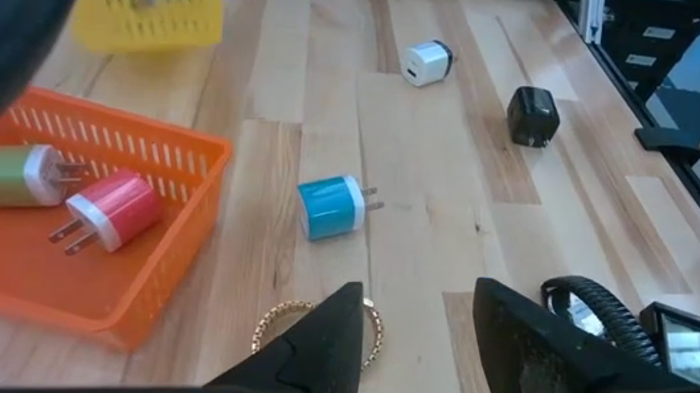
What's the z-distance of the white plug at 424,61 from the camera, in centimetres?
roughly 36.6 centimetres

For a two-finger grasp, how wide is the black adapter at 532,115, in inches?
roughly 1.6 inches

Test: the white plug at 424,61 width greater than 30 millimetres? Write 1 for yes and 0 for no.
1

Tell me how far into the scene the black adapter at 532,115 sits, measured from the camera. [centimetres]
roughly 33.6 centimetres

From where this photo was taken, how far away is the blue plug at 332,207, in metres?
roughly 0.250 metres

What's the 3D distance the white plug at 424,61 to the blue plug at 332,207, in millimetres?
roughly 185 millimetres

